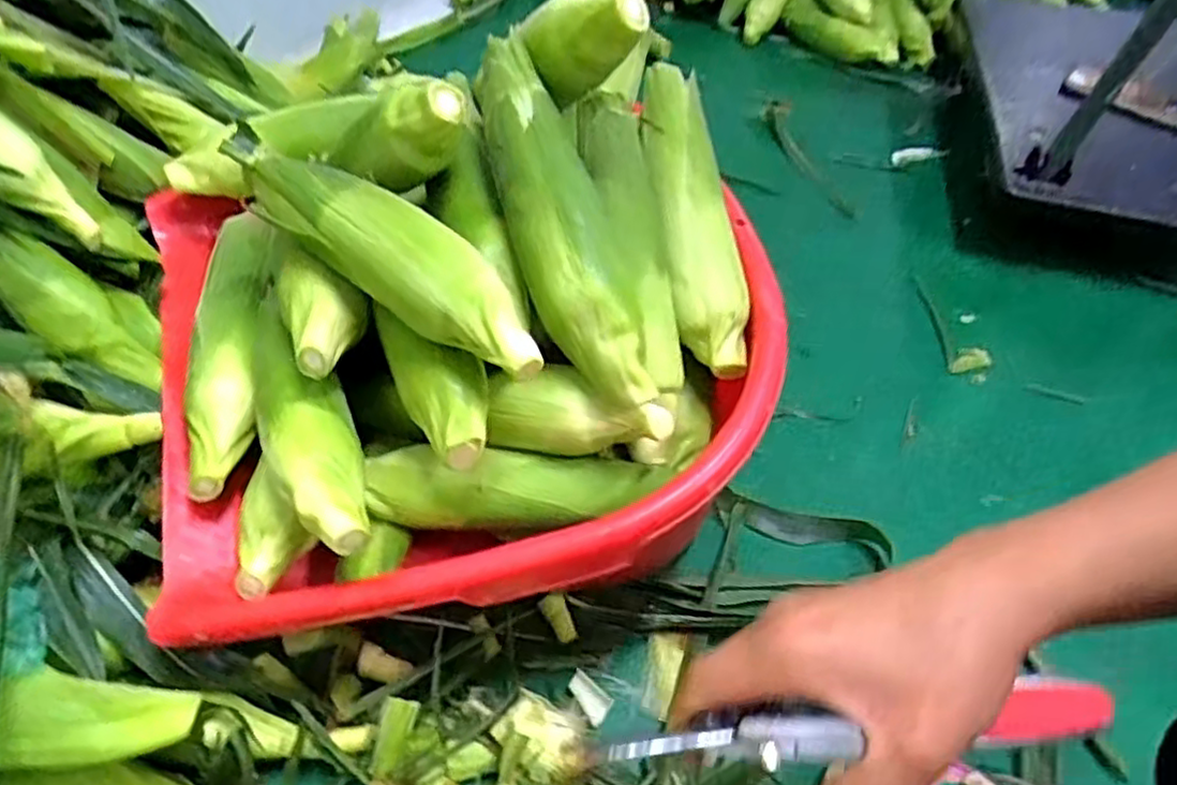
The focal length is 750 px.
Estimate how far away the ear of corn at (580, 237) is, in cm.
46.0
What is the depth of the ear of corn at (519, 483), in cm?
48.7
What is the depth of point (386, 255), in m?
0.412
